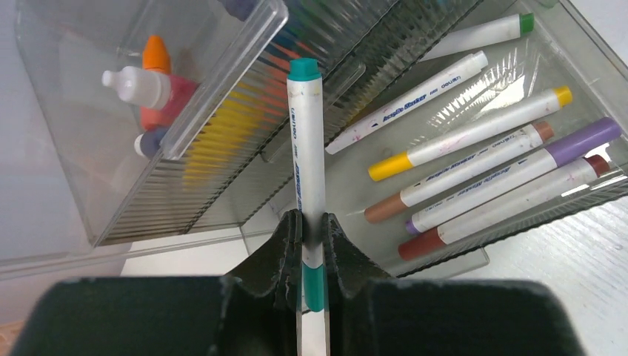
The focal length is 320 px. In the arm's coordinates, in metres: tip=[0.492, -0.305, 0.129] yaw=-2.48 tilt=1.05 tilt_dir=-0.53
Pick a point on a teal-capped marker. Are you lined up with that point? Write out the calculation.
Teal-capped marker: at (304, 83)
Going straight down, the gripper lands at: (386, 213)
Error right in the picture ≈ 0.022 m, after correcting for the viewing angle (in raw pixels, the point is left of the landing spot)
Error up in the picture ≈ 0.048 m
Picture right, in the arm's axes = (cos(yaw), sin(yaw)) = (cos(-2.48), sin(-2.48)) = (-0.789, -0.614)
Picture up, in the arm's axes = (-sin(yaw), cos(yaw)) = (0.614, -0.789)
Move = error right · picture right + error up · picture up = 0.022 · (-0.789, -0.614) + 0.048 · (0.614, -0.789) = (0.012, -0.051) m
Goal = tip + move = (0.492, -0.305) + (0.012, -0.051) = (0.504, -0.356) m
Distance to move = √(0.012² + (-0.051)²) = 0.052 m
Lined up (within 0.02 m)? 0.052 ≥ 0.02, so no
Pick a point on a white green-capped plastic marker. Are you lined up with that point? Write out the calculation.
White green-capped plastic marker: at (506, 29)
Going straight down, the gripper lands at: (386, 213)
Error right in the picture ≈ 0.076 m
Error up in the picture ≈ 0.109 m
Picture right, in the arm's axes = (cos(yaw), sin(yaw)) = (cos(-2.48), sin(-2.48)) = (-0.789, -0.614)
Picture up, in the arm's axes = (-sin(yaw), cos(yaw)) = (0.614, -0.789)
Move = error right · picture right + error up · picture up = 0.076 · (-0.789, -0.614) + 0.109 · (0.614, -0.789) = (0.007, -0.133) m
Goal = tip + move = (0.492, -0.305) + (0.007, -0.133) = (0.499, -0.438) m
Distance to move = √(0.007² + (-0.133)²) = 0.133 m
Lined up (within 0.02 m)? 0.133 ≥ 0.02, so no
